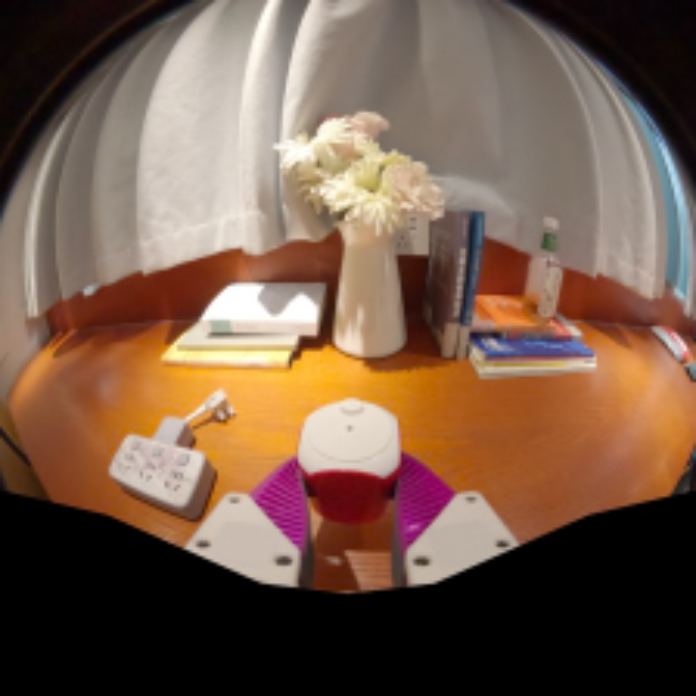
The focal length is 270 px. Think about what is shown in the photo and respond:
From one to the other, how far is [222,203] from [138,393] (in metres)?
0.40

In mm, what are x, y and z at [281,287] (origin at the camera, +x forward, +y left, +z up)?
(531, 136, 121)

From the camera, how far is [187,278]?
57.9 cm

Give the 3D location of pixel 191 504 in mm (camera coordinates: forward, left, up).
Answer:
(192, 150, -151)

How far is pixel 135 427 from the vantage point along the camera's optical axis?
12.06 inches

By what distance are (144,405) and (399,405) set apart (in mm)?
408

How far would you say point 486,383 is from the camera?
1.221ft

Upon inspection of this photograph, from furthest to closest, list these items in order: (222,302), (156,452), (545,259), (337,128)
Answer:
(222,302), (545,259), (337,128), (156,452)

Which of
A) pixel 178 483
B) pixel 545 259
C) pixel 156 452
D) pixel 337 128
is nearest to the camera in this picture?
pixel 178 483

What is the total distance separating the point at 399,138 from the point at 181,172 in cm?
42.1

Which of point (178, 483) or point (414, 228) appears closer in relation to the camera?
point (178, 483)

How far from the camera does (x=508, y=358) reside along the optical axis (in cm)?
38.9

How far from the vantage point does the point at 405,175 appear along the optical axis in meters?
0.28

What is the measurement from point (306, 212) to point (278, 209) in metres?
0.06

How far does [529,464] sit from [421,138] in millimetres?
567

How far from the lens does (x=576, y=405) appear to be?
0.984 feet

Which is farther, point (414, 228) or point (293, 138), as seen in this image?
point (414, 228)

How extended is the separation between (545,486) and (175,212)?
70.2cm

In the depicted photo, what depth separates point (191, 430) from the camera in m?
0.29

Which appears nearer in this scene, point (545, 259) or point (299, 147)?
point (299, 147)

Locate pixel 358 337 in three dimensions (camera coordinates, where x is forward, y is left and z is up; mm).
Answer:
(429, -16, 16)

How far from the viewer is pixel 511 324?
1.397ft

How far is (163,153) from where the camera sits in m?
0.30
